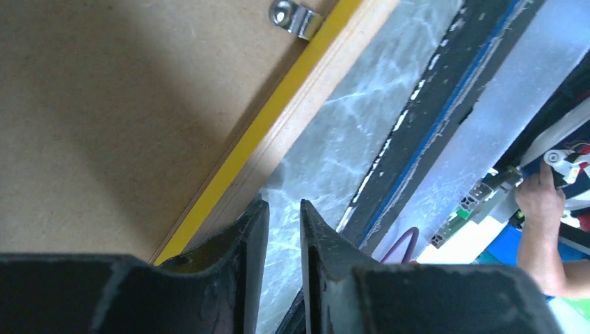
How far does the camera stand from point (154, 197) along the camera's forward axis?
100mm

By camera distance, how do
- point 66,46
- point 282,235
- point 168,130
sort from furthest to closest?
point 282,235 > point 168,130 > point 66,46

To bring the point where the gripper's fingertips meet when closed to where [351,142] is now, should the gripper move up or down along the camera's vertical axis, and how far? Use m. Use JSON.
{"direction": "up", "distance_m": 0.033}

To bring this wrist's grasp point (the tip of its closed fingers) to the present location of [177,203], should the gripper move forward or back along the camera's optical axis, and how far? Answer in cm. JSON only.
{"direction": "back", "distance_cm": 4.3}

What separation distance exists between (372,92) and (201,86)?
9.7 centimetres

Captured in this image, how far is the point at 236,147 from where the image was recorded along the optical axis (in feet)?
0.337

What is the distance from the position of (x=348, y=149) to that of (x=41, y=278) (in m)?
0.157

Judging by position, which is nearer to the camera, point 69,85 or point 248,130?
point 69,85

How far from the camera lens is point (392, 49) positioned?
143 millimetres

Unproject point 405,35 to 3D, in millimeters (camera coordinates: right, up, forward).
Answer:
(53, 64, 143)

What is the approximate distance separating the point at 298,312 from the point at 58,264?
325mm

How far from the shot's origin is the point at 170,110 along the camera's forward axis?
8.5 cm

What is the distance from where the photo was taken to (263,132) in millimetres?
98

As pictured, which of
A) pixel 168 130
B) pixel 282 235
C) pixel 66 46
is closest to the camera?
pixel 66 46

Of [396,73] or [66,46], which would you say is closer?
[66,46]

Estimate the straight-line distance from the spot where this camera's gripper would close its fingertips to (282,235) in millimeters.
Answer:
49

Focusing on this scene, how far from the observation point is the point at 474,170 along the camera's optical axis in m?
0.503

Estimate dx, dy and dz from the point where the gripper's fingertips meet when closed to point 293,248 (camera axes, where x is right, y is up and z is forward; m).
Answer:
(0.005, -0.040, 0.066)

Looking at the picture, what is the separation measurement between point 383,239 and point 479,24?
0.801 feet

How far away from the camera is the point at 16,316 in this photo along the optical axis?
3.0 cm

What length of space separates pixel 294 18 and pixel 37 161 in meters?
0.077

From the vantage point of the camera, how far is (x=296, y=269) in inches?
9.76

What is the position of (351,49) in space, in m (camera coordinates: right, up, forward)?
(0.018, 0.038, 0.097)

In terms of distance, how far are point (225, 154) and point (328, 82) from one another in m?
0.043

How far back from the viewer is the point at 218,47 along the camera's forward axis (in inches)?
3.26

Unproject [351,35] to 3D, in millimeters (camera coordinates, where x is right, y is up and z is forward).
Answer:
(18, 42, 93)

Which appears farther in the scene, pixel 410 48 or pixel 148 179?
pixel 410 48
